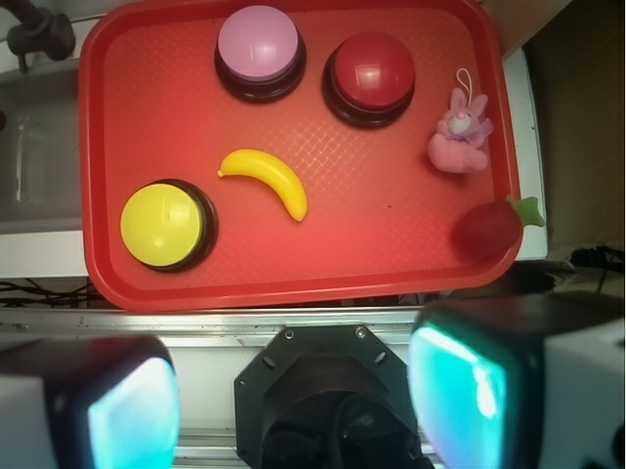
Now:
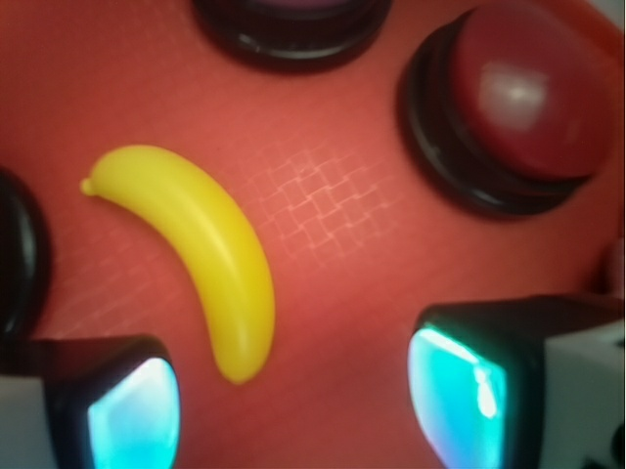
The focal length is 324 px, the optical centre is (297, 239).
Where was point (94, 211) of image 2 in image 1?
[223, 183]
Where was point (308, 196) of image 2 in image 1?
[301, 147]
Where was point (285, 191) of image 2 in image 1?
[291, 149]
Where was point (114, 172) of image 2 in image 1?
[231, 163]
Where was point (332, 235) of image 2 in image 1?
[315, 159]
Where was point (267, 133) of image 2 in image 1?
[276, 129]
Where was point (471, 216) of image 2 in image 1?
[369, 131]
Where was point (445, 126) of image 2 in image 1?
[342, 101]
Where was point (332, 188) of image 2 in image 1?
[309, 140]
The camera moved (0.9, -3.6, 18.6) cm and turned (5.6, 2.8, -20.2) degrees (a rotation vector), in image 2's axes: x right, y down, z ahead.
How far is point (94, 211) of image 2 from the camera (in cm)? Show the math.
Match in image 1: (223, 183)
Lens distortion: too large to triangulate
Estimated depth ≈ 11.6 cm
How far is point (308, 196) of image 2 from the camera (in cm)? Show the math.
Match in image 1: (301, 147)
Lens distortion: small
Corrected for the turn = (301, 147) rotated by (-5.6, -2.8, 20.2) degrees = (311, 184)
Shift in y = 184 − 196 = -12 px
Pixels from centre = 184 − 239 = -55 px
Depth = (focal length × move down − pixels from centre × move ahead) ÷ shift = (324 × (-3.6) − (-55) × 18.6) ÷ (-12) = (-1166.4 − (-1023)) ÷ (-12) = -143.4 ÷ (-12) = 12.0 cm
